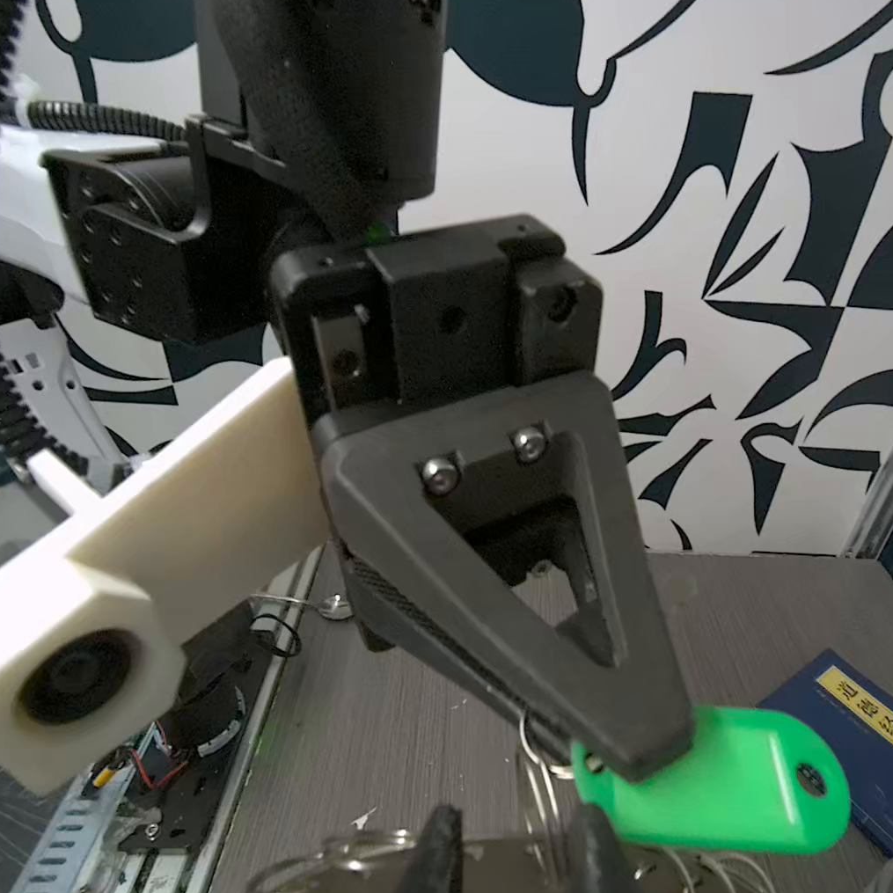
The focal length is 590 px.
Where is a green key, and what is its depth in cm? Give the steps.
Position in the image: (728, 801)
Edge pixels: (575, 773), (848, 784)
Apparent span = √((848 − 575)² + (784 − 773)²) = 273 px
Actual span ≈ 4.8 cm
Distance = focal length × actual span ÷ apparent span = 590 × 4.8 ÷ 273 = 10.4 cm
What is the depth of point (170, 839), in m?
0.441
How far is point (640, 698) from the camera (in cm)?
10.1
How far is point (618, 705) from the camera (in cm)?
10.0
